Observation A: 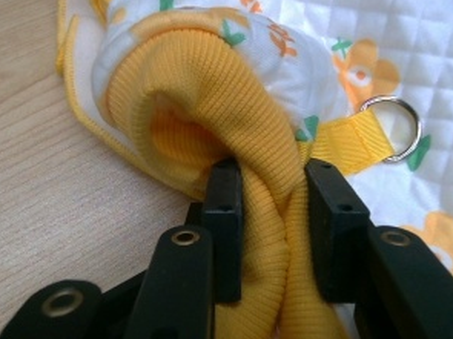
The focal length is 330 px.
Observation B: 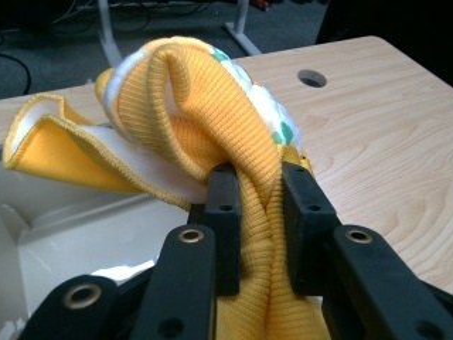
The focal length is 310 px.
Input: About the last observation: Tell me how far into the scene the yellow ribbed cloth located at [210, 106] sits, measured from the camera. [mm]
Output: 92
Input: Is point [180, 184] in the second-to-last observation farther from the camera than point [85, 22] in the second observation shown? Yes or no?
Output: no
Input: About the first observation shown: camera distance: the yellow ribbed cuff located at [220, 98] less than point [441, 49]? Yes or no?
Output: yes
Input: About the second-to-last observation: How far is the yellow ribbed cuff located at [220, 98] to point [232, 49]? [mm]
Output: 12
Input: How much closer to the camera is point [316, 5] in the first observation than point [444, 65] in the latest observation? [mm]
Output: 796
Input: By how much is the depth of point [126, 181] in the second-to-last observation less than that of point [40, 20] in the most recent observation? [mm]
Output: 1348
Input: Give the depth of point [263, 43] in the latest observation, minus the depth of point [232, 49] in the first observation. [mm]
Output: 1797
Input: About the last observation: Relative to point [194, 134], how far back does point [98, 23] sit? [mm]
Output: 1621
